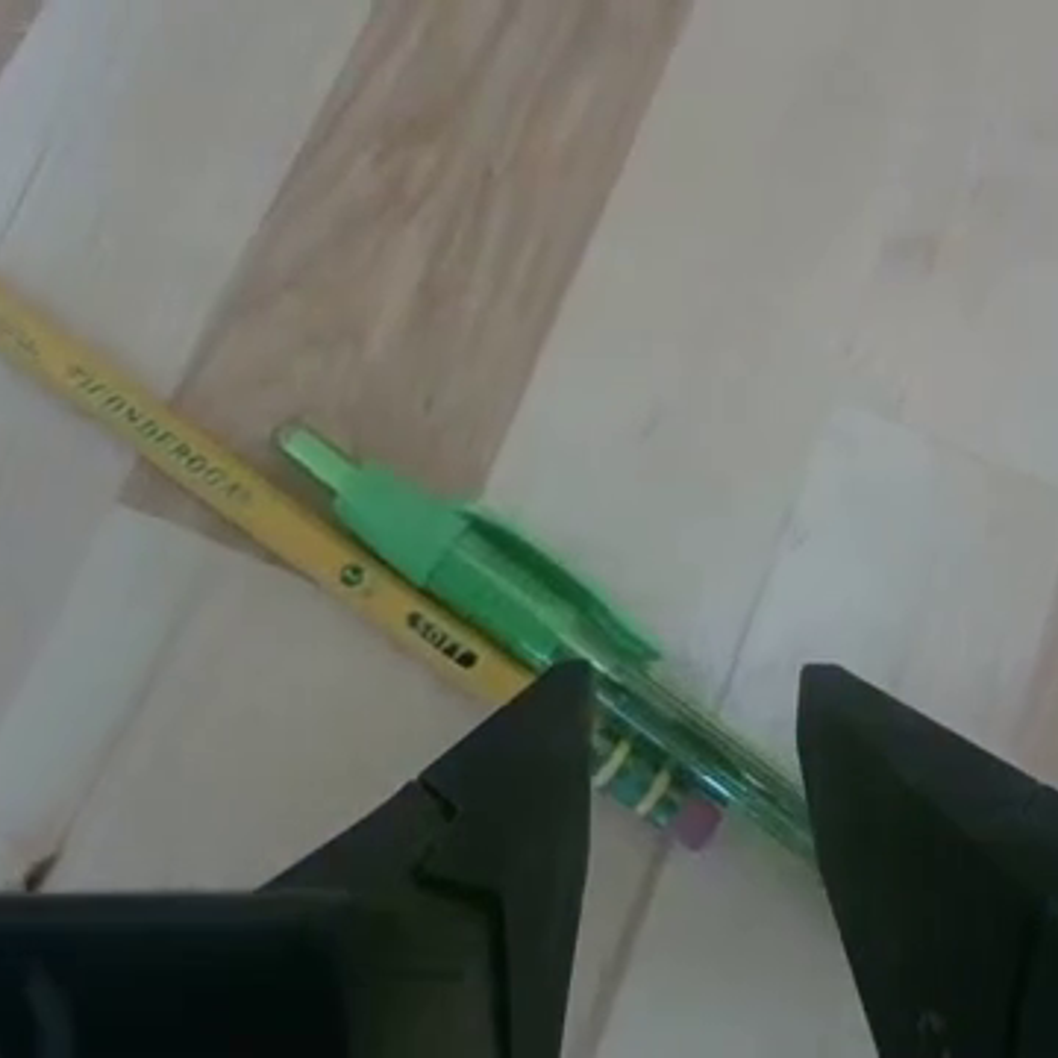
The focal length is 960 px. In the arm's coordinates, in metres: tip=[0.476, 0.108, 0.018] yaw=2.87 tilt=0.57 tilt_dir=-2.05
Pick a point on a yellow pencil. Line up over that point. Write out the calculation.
Yellow pencil: pixel (107, 412)
Spot straight below the gripper: (661, 702)
Offset right in the image ≈ -0.077 m
Offset up in the image ≈ 0.040 m
Image right, in the arm's axes = (cos(yaw), sin(yaw)) = (cos(2.87), sin(2.87)) = (-0.963, 0.268)
Image up, in the arm's axes = (-sin(yaw), cos(yaw)) = (-0.268, -0.963)
Move = offset right * image right + offset up * image up = -0.077 * (-0.963, 0.268) + 0.040 * (-0.268, -0.963) = (0.063, -0.059) m
Goal = tip + move = (0.476, 0.108) + (0.063, -0.059) = (0.539, 0.049) m
Distance to move = sqrt(0.063^2 + (-0.059)^2) = 0.086 m
Lined up before the move (within 0.02 m)? 0.086 >= 0.02, so no
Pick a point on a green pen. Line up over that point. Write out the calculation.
Green pen: pixel (489, 574)
Spot straight below the gripper: (661, 702)
Offset right in the image ≈ -0.024 m
Offset up in the image ≈ 0.017 m
Image right, in the arm's axes = (cos(yaw), sin(yaw)) = (cos(2.87), sin(2.87)) = (-0.963, 0.268)
Image up, in the arm's axes = (-sin(yaw), cos(yaw)) = (-0.268, -0.963)
Move = offset right * image right + offset up * image up = -0.024 * (-0.963, 0.268) + 0.017 * (-0.268, -0.963) = (0.019, -0.023) m
Goal = tip + move = (0.476, 0.108) + (0.019, -0.023) = (0.495, 0.085) m
Distance to move = sqrt(0.019^2 + (-0.023)^2) = 0.030 m
Lined up before the move (within 0.02 m)? 0.030 >= 0.02, so no
